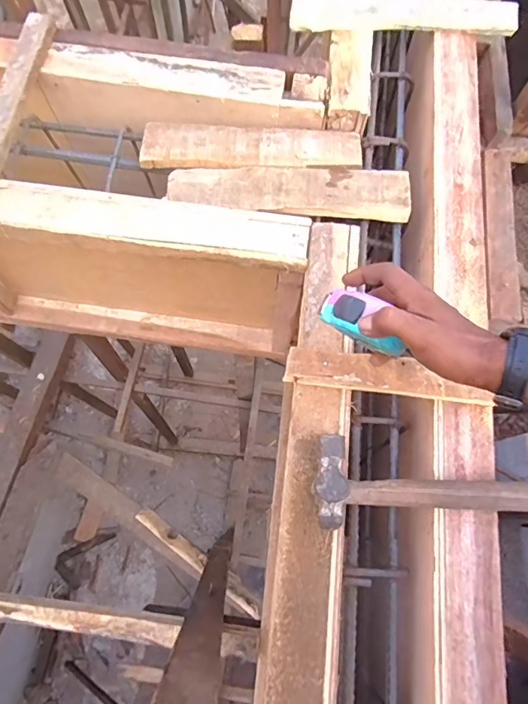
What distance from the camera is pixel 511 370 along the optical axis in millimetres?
341

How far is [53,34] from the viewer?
67.7 centimetres

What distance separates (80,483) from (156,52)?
159.5cm

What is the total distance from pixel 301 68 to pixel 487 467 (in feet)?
2.028

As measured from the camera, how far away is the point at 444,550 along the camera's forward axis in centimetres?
46.8

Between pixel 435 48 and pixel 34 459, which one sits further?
pixel 34 459

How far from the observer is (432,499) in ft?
1.529

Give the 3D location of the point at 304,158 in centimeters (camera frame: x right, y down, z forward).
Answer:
(5.9, -28.6, 65.6)

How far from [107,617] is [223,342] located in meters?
0.528

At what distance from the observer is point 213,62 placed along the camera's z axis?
67.5 centimetres

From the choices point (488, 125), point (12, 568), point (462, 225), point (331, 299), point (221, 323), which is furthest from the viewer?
point (12, 568)

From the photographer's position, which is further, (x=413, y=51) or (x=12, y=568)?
(x=12, y=568)

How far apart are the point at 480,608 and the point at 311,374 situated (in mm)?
293

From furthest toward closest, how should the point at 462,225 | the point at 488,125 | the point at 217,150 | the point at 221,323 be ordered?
the point at 488,125 → the point at 221,323 → the point at 217,150 → the point at 462,225

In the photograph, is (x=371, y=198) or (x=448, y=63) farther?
(x=448, y=63)

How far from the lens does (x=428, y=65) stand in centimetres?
69.9

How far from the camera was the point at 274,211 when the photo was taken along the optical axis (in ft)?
2.040

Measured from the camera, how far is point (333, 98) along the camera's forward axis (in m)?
0.671

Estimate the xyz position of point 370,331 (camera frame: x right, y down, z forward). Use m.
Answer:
(0.088, -0.017, 0.368)

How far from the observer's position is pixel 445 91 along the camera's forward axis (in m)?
0.671

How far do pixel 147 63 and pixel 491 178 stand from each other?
84.8 cm

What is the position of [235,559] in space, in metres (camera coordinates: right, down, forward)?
(-0.111, 0.797, 1.708)

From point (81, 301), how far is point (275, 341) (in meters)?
0.412
